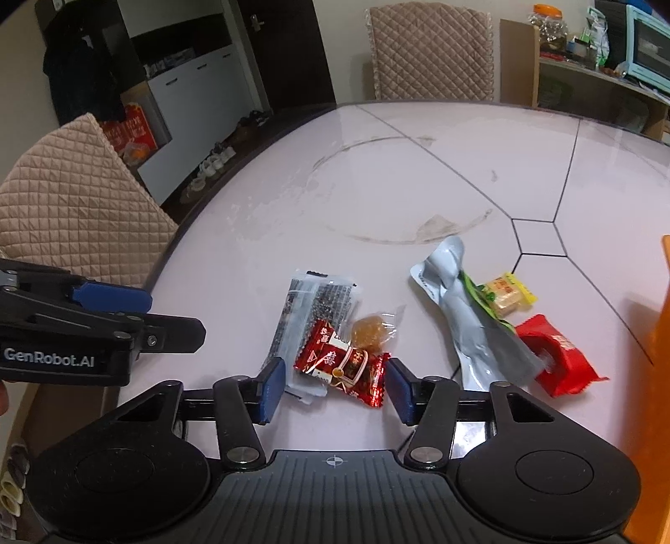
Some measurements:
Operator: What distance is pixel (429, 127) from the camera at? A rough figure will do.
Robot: 39 cm
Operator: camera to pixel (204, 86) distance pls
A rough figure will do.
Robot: 195 cm
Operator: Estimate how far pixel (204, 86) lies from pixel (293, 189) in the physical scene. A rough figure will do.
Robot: 242 cm
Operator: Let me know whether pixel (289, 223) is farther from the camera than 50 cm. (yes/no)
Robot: No
